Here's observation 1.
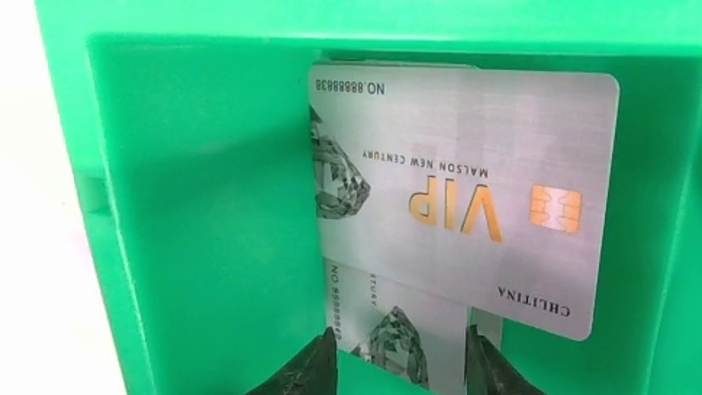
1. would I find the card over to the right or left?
right
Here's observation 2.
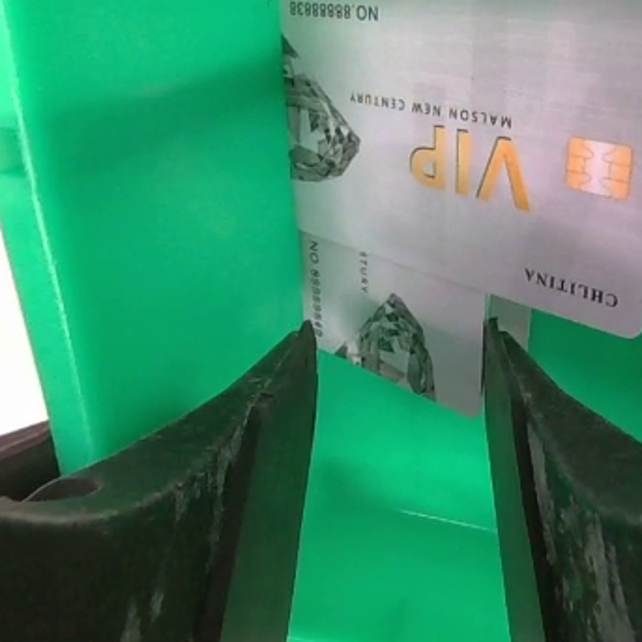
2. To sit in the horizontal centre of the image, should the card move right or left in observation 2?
left
